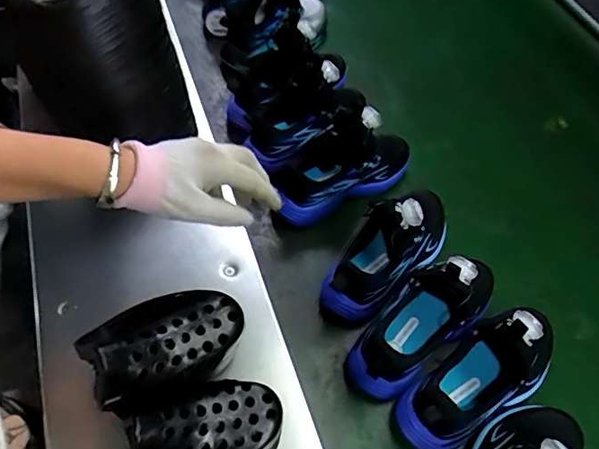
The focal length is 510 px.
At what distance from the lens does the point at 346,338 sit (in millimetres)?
577

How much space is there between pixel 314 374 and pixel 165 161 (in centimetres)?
27.8

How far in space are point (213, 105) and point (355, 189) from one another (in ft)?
0.926

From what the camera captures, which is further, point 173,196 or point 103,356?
point 173,196

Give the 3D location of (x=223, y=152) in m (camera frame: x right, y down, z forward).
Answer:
(-0.065, -0.062, 0.436)

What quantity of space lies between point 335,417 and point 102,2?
1.590ft

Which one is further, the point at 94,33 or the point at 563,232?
the point at 563,232

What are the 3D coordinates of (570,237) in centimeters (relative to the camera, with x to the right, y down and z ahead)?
(49.4, 2.4, 92.0)

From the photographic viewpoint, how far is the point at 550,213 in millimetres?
927

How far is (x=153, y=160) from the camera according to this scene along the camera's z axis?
0.401 m

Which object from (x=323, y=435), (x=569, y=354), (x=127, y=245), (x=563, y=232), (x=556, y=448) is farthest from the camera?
(x=563, y=232)

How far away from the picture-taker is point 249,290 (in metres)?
0.576

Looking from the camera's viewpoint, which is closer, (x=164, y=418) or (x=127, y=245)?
(x=164, y=418)

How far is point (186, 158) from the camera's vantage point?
0.418 meters

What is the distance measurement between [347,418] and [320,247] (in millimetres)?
213

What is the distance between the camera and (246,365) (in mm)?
524

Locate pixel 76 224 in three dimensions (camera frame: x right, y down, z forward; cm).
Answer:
(-30.5, -0.1, 69.8)

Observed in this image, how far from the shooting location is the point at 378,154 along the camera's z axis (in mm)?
633

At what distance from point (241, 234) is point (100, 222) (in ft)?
0.701

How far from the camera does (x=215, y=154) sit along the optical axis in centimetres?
43.0

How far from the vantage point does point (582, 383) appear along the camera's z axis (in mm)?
563

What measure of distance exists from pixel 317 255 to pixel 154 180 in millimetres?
289

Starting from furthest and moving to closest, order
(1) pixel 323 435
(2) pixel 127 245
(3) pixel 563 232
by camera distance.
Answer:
(3) pixel 563 232 > (2) pixel 127 245 > (1) pixel 323 435
